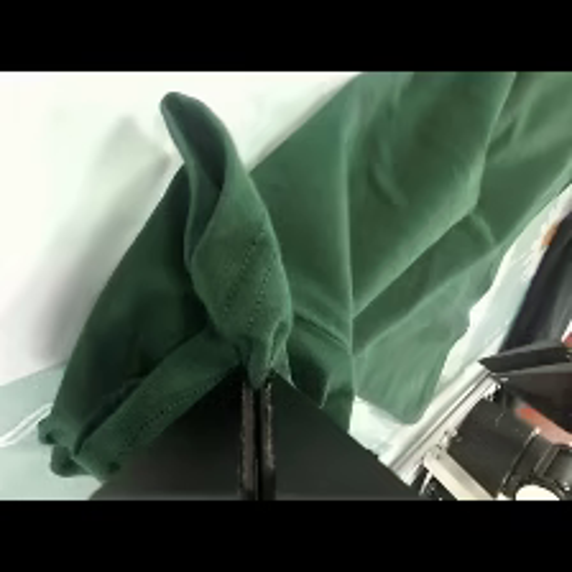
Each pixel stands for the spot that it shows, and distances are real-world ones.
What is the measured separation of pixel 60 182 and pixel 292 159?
97 mm

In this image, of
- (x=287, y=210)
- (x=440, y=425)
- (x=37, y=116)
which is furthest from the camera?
(x=440, y=425)

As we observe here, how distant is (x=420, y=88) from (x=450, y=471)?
524mm

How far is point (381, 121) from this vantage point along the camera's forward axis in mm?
264

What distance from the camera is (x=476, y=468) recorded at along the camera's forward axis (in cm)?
68.4

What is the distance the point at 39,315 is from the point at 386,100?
16.8 cm

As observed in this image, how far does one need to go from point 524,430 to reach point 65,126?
660 mm

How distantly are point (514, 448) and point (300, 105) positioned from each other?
574 millimetres

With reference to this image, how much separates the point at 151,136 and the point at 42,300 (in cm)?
5.8

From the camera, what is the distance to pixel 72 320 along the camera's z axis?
19.1cm

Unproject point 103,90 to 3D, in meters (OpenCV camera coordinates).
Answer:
(-0.043, -0.055, 0.163)

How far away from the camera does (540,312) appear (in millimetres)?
742

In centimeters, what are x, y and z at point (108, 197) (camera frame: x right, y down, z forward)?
(-4.6, -2.9, 18.0)

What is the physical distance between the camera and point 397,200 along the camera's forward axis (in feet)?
0.906

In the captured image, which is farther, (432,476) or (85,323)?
(432,476)

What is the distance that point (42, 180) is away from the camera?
0.161 meters

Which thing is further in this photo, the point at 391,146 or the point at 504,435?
the point at 504,435

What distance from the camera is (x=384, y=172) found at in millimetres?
275

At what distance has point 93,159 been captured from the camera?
0.559 feet

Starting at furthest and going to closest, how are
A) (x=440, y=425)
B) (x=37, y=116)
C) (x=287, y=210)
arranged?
(x=440, y=425), (x=287, y=210), (x=37, y=116)

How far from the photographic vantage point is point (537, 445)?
0.674 m

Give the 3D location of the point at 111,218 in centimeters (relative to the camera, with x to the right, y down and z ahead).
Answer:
(-4.7, -2.3, 18.4)

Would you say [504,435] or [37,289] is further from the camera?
[504,435]
